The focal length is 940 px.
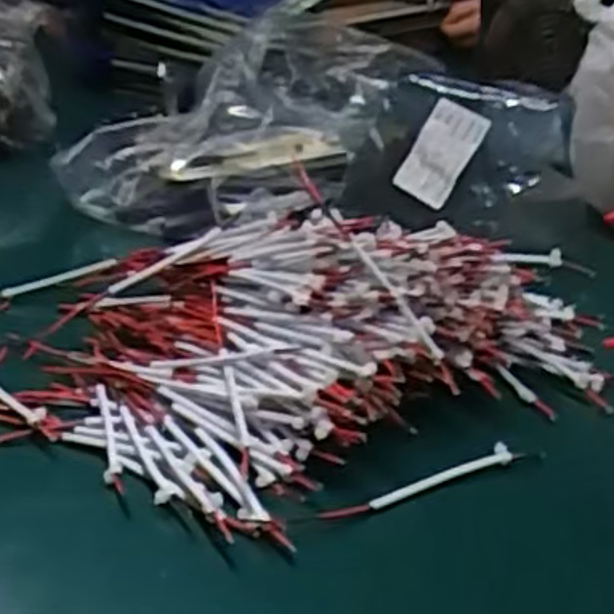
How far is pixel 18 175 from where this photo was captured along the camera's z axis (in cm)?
80.6

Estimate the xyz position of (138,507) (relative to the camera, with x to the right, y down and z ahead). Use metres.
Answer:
(-0.075, 0.089, 0.421)

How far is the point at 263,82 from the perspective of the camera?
82.9 cm

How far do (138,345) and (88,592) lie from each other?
18.1 cm

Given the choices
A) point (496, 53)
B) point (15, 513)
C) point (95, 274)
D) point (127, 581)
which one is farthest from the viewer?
point (496, 53)

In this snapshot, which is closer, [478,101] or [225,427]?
[225,427]

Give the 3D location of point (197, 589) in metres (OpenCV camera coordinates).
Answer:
(-0.043, 0.111, 0.377)

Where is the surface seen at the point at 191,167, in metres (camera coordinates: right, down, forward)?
(-0.090, -0.109, 0.731)

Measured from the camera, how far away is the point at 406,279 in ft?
1.606

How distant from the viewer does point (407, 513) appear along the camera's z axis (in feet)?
1.385

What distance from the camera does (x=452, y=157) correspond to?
25.56 inches

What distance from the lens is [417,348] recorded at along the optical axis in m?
0.461

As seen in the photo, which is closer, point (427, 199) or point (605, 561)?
point (605, 561)

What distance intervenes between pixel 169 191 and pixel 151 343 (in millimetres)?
238

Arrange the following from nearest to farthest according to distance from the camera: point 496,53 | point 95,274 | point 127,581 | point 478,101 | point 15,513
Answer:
point 127,581, point 15,513, point 95,274, point 478,101, point 496,53

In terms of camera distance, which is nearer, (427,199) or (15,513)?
(15,513)

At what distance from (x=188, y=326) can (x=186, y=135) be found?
0.275m

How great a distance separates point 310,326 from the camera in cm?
47.8

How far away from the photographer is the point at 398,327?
0.461 m

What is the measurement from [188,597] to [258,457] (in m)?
0.082

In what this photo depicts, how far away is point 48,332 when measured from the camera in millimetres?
562

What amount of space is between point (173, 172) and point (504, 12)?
40.5 centimetres

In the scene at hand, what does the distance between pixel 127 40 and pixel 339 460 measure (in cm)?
75.0
